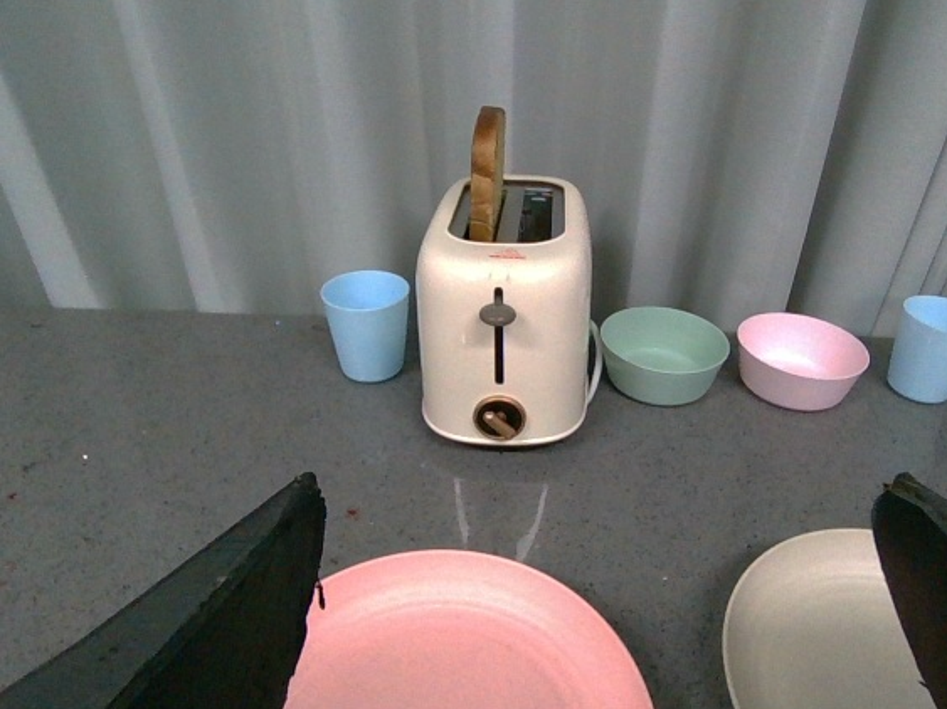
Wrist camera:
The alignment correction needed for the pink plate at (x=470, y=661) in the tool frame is 4.8 cm to the left and 27.8 cm down.
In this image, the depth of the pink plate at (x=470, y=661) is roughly 38.9 cm.
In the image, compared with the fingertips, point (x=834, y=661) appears lower.
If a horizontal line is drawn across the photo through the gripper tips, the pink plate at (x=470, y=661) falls below it.
